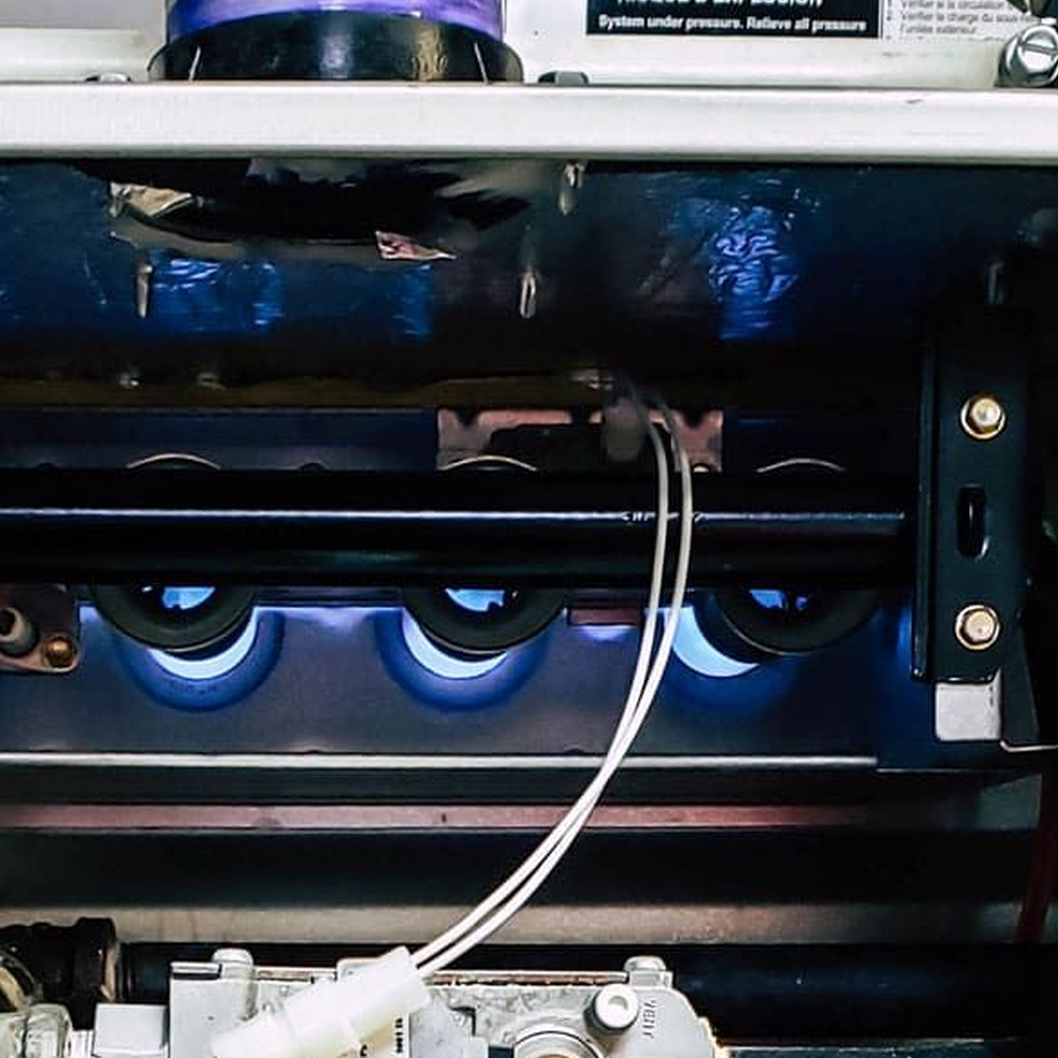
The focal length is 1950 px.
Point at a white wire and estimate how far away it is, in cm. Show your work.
Position in the image: (626, 717)
Edge pixels: (447, 966), (680, 440)
Size in pixels = √((680 - 447)² + (966 - 440)²) = 575 px
Actual size ≈ 10.8 cm
Depth = focal length · actual size / size in pixels = 1950 · 10.8 / 575 = 36.6 cm
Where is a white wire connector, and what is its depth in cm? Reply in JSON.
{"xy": [321, 1022], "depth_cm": 34.5}
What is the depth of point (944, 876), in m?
0.467
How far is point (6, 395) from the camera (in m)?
0.451
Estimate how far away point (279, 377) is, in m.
0.455
